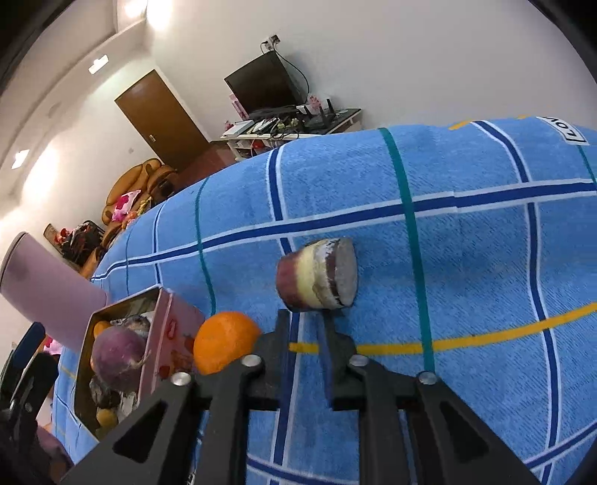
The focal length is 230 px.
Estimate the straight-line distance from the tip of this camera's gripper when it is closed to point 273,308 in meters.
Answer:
0.03

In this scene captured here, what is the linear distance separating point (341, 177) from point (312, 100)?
1408 mm

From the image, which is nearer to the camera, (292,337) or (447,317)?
(447,317)

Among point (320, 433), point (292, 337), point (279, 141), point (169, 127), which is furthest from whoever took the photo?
point (169, 127)

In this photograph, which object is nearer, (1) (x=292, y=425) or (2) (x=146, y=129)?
(1) (x=292, y=425)

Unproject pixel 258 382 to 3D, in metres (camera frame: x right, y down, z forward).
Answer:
(-0.015, 0.043, 0.070)

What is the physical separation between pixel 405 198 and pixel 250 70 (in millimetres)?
1772

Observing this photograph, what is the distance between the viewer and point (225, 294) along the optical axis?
172mm

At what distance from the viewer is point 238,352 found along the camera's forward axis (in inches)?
4.37

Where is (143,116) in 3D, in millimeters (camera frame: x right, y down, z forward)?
(-2712, -2416, 2685)

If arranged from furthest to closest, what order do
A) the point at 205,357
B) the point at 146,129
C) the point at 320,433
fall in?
the point at 146,129, the point at 205,357, the point at 320,433

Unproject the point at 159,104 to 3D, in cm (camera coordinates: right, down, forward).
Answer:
(-246.5, -267.3, 276.2)

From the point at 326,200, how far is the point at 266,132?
1585 millimetres

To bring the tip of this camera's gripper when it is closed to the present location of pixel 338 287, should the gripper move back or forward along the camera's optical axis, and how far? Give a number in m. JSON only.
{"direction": "back", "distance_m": 0.025}

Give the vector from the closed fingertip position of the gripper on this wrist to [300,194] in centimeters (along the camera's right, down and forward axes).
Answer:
(-0.1, -7.4, 0.6)

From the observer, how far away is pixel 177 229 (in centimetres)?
19.0

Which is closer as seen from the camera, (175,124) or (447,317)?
(447,317)

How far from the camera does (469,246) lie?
0.10m

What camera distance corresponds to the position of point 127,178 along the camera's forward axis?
2719 mm

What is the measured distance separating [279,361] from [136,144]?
442.3cm

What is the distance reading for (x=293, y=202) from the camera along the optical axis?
13.7 centimetres

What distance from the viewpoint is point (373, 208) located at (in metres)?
0.12

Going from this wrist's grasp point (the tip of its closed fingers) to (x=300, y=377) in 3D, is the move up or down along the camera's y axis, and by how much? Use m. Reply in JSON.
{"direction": "down", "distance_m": 0.032}

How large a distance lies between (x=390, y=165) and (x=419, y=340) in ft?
0.31

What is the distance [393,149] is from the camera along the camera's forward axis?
113mm

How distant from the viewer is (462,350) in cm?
8.9

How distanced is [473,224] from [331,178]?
0.276 ft
